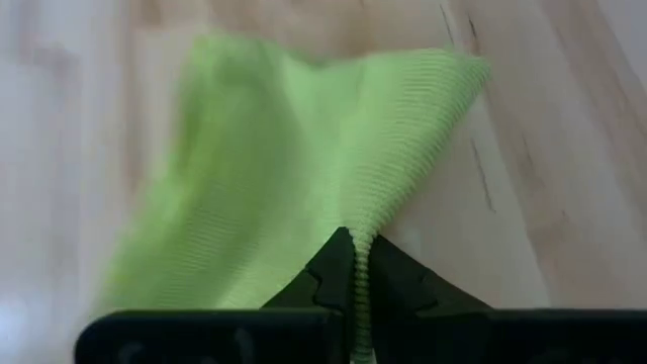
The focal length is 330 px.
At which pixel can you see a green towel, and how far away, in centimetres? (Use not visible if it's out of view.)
(359, 242), 9.3 cm

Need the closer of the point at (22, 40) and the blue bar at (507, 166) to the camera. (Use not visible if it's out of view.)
not visible

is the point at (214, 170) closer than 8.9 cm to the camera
No.

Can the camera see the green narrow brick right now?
No.

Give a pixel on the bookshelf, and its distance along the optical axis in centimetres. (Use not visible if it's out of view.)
not visible

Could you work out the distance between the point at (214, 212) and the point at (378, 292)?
It comes to 10.3 cm.

